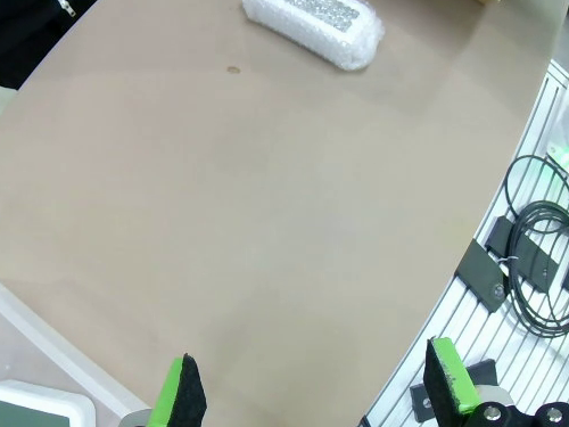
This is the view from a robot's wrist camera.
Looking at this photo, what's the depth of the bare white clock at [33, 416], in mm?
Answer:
349 millimeters
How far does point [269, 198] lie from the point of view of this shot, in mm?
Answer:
460 millimeters
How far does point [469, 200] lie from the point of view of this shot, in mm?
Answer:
479 millimeters
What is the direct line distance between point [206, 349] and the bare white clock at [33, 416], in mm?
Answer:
215 millimeters
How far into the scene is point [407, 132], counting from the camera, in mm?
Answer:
487 millimeters
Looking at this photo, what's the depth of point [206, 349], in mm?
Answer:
426 millimeters
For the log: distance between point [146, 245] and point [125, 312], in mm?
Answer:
79 millimeters
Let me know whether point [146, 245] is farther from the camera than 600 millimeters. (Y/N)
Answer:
N
